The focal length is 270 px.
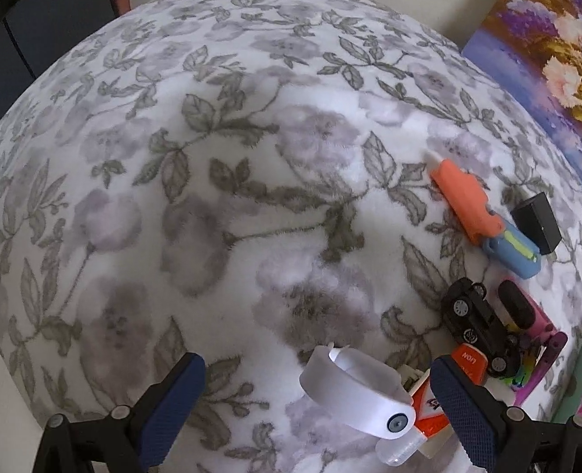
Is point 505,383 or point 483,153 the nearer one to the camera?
point 505,383

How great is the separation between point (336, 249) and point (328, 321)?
0.044 m

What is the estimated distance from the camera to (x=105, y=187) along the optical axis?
16.7 centimetres

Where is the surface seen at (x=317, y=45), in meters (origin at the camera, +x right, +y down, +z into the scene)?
(0.022, -0.212, 0.243)

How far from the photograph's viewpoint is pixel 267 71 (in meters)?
0.218

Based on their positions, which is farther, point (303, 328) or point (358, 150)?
point (358, 150)

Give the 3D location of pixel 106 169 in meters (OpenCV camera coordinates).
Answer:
(-0.146, -0.058, 0.173)

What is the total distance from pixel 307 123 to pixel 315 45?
13.3 centimetres

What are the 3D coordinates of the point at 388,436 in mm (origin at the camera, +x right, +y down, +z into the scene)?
(39, 82, 83)

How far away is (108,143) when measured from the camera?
0.594ft

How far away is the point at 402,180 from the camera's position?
0.609ft

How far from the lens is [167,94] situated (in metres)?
0.201

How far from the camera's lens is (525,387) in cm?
12.0

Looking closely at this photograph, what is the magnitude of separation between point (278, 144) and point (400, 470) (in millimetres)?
241

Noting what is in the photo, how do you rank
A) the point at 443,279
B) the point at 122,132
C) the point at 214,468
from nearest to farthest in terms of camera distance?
the point at 214,468 < the point at 443,279 < the point at 122,132

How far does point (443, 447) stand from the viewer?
0.121 metres

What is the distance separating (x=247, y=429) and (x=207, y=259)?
4.03 inches

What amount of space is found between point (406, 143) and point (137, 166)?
21.0 cm

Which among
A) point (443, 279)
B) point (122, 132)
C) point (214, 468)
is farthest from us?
point (122, 132)

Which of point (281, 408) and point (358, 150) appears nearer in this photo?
point (281, 408)

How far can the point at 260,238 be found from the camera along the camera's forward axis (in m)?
0.162

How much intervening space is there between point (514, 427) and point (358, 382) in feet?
0.210

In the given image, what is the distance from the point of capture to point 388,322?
151mm
